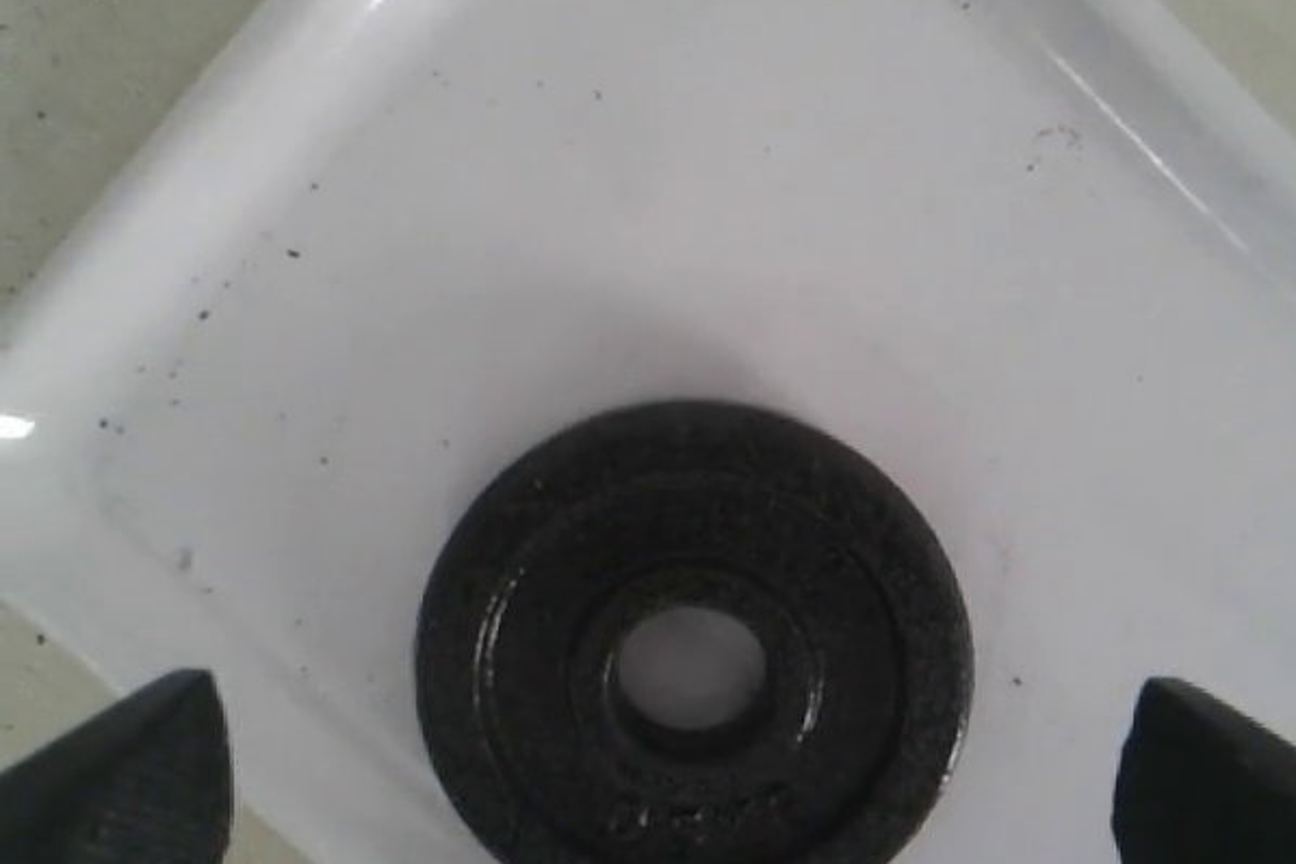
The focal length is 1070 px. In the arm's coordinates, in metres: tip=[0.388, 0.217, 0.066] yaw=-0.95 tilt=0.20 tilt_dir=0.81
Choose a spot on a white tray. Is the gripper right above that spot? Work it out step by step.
White tray: at (993, 237)
Spot straight below the gripper: (695, 604)
Gap right in the image ~ 0.048 m
Gap up in the image ~ 0.062 m
Image right, in the arm's axes = (cos(yaw), sin(yaw)) = (cos(-0.95), sin(-0.95)) = (0.582, -0.813)
Image up, in the arm's axes = (-sin(yaw), cos(yaw)) = (0.813, 0.582)
Move = gap right * image right + gap up * image up = 0.048 * (0.582, -0.813) + 0.062 * (0.813, 0.582) = (0.078, -0.003) m
Goal = tip + move = (0.388, 0.217) + (0.078, -0.003) = (0.466, 0.214) m
Length of the move = sqrt(0.078**2 + (-0.003)**2) = 0.078 m
Lined up (within 0.02 m)? 0.078 >= 0.02, so no
